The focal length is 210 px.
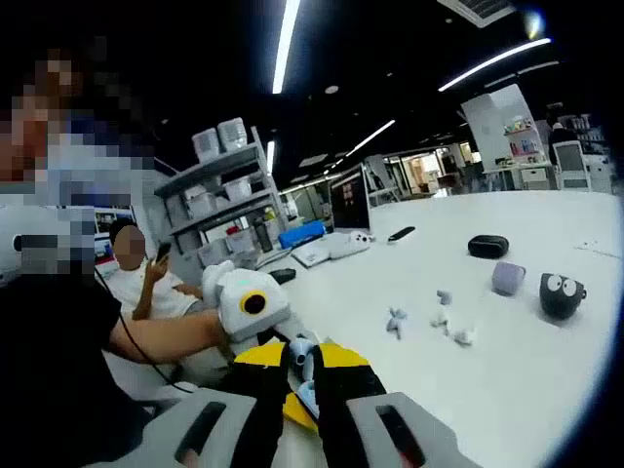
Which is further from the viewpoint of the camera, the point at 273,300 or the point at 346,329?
the point at 346,329

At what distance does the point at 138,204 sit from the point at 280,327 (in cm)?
238.0

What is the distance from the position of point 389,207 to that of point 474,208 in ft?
2.632

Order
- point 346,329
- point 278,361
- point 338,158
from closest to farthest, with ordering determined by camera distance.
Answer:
point 278,361 < point 346,329 < point 338,158

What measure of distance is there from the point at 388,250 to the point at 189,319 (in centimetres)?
48.8

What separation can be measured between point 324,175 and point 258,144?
411.8cm

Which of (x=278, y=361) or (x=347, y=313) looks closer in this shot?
(x=278, y=361)

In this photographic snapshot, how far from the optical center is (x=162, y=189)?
1.956 meters

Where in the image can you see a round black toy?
[561,292]

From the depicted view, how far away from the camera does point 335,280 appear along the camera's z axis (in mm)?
454

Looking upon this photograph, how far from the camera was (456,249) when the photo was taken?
1.146 feet

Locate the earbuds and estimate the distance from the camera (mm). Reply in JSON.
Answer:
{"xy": [395, 320], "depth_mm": 230}

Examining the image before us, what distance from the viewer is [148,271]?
2.479 ft

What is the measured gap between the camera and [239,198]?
2114 millimetres

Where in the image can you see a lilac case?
(507,278)

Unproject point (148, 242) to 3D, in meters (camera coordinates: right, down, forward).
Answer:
(-1.628, -0.045, 1.701)

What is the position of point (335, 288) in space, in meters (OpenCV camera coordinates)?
(0.064, 0.086, 0.415)

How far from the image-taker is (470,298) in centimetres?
20.1

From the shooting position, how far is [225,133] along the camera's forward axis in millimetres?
1997

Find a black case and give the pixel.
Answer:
(487,246)

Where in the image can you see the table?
(507, 380)

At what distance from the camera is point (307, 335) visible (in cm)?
20.4
